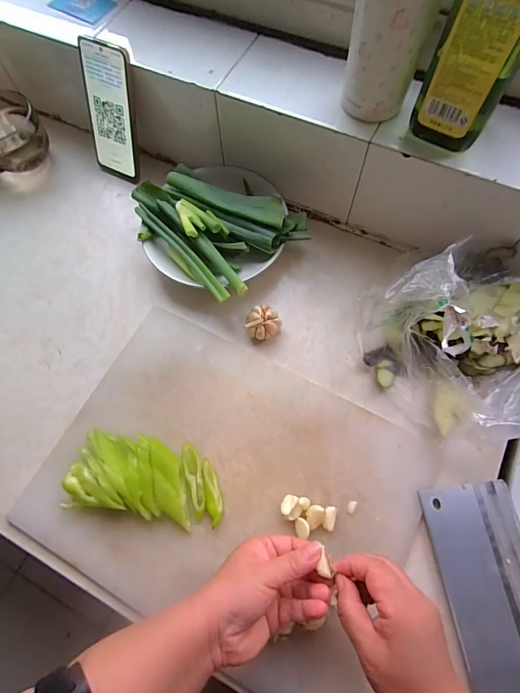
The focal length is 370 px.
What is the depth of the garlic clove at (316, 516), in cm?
38.9
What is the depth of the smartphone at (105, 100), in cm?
52.3
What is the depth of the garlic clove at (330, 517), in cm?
38.9
